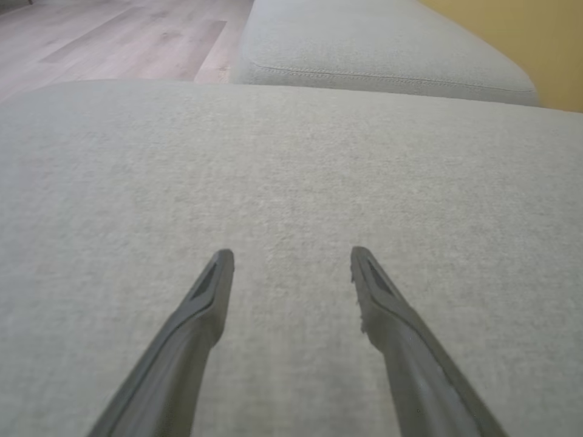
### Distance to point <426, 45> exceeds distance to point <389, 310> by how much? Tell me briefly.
The additional distance from the camera to point <426, 45>, beyond point <389, 310>, is 44.8 cm.

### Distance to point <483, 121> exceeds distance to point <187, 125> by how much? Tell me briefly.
The additional distance from the camera to point <483, 121>, beyond point <187, 125>, is 3.7 cm.

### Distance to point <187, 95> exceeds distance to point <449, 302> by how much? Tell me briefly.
The additional distance from the camera to point <187, 95>, beyond point <449, 302>, is 15.5 cm.

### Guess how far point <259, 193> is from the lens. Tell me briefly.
The estimated depth of point <259, 193> from the camera is 17.5 cm.

